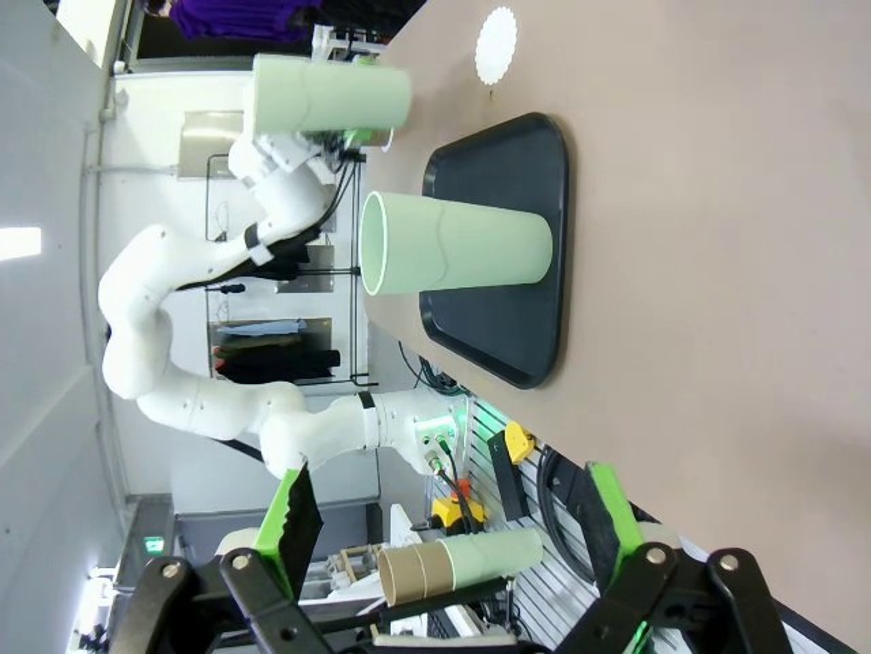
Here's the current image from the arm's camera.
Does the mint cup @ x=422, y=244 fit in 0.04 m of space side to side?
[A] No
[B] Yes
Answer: A
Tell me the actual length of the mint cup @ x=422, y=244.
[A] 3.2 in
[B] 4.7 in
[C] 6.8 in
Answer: C
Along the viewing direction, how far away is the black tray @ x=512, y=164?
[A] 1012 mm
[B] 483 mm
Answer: B
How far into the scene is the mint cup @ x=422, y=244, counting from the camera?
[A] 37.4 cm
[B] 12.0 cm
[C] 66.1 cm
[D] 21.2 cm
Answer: A
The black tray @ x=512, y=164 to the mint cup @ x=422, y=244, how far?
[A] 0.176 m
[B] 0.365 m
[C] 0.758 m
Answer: A
